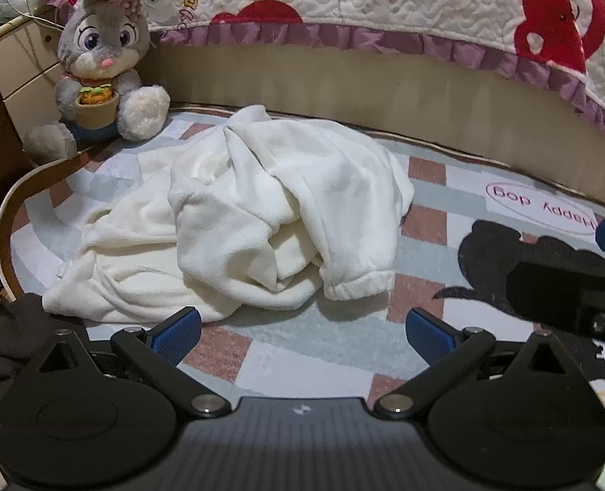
Of the pair the patterned rug at (279,365) and point (406,392), the one farther out is the patterned rug at (279,365).
The nearer to the camera, of point (440,120) and the crumpled cream fleece garment at (253,224), is the crumpled cream fleece garment at (253,224).
Relative to the camera, the grey plush rabbit at (99,69) sits at a depth of forty-five centimetres.
The distance of the grey plush rabbit at (99,69) from the patterned rug at (279,365) is about fifty-nine centimetres.
Between point (363,304) and point (200,434), the lens is nearest to point (200,434).
Seen from the camera, point (56,338) lies further off than point (191,478) by about three centimetres.
